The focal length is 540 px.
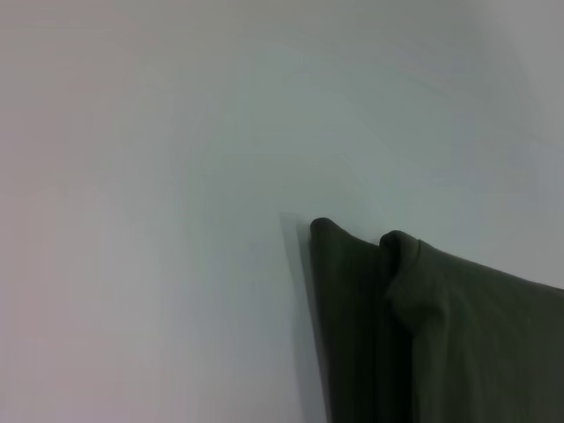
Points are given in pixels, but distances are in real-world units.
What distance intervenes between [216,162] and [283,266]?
0.06m

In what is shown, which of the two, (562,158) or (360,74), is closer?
(360,74)

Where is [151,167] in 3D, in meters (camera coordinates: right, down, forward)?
(-0.053, -0.020, 0.230)

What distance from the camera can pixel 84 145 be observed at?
0.22 m

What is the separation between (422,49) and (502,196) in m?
0.15

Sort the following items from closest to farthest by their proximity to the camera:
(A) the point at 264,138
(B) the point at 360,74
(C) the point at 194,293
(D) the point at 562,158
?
(C) the point at 194,293
(A) the point at 264,138
(B) the point at 360,74
(D) the point at 562,158

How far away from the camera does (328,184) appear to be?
0.930ft

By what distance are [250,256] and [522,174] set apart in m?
0.27

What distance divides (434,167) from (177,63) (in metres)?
0.18

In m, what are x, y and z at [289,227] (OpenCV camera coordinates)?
(0.006, 0.006, 0.252)

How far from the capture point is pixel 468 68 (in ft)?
1.56

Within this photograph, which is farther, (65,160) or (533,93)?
(533,93)

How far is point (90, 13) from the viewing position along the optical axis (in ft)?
0.86

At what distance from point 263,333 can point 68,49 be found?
152 mm

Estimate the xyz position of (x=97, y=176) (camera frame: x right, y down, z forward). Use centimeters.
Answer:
(-7.1, -1.5, 21.5)

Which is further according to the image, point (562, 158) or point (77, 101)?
point (562, 158)

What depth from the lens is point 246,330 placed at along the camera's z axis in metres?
0.21

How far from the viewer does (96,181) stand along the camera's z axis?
0.21 meters

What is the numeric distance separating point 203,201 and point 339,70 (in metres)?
0.17

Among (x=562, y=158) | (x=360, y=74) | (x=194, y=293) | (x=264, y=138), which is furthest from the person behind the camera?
(x=562, y=158)

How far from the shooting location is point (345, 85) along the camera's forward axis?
1.142 feet

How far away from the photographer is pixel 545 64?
1.986ft

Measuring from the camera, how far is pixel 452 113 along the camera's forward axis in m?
0.41
